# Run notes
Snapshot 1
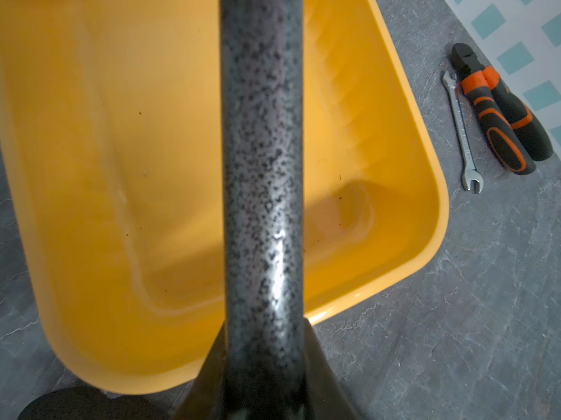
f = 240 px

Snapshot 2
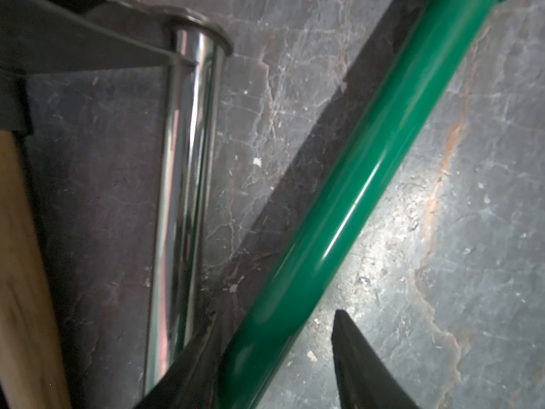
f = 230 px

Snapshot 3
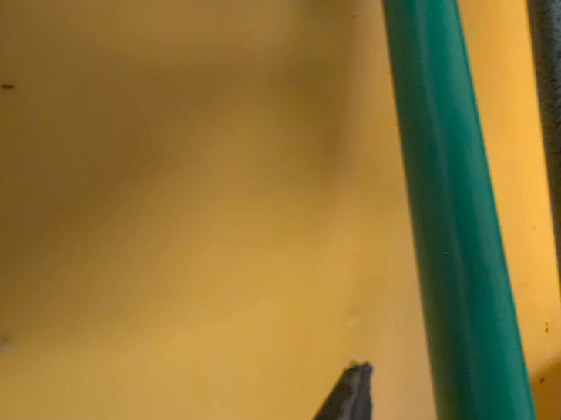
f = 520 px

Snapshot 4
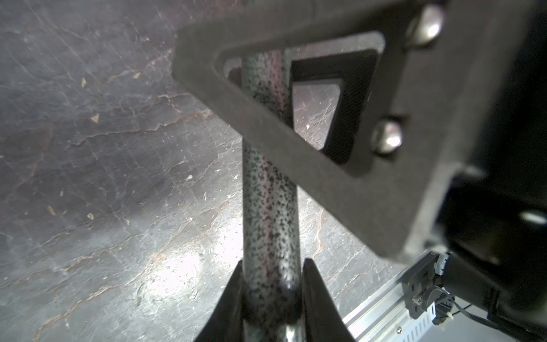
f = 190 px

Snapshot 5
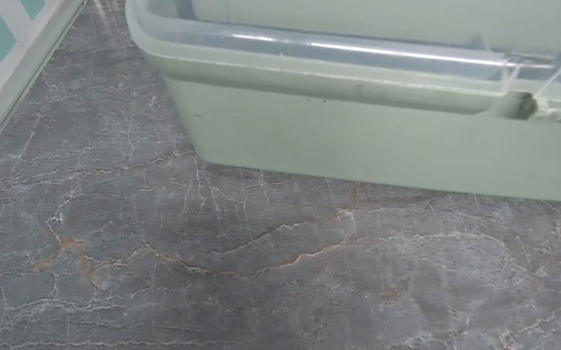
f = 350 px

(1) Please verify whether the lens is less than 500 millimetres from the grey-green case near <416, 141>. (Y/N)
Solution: Y
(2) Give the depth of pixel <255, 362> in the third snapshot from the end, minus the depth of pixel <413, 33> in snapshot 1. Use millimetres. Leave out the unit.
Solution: -128
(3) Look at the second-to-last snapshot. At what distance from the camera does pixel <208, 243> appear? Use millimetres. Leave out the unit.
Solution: 177
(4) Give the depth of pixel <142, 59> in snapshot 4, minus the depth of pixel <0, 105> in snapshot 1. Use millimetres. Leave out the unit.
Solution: 41
